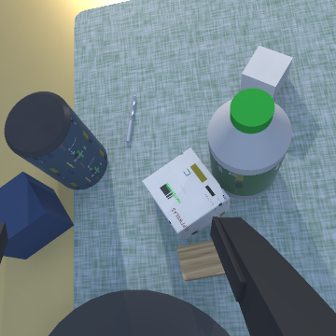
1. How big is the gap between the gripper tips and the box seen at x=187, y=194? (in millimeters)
Around 230 mm, I'd say.
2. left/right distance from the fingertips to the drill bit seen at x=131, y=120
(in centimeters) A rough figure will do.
3 cm right.
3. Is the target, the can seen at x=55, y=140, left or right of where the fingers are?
I'm going with left.
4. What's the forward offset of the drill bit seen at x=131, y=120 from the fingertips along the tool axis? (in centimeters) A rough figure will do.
I'd say 32 cm.
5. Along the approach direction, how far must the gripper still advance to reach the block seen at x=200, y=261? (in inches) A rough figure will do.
6 in more.
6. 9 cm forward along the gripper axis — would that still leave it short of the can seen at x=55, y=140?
Yes.
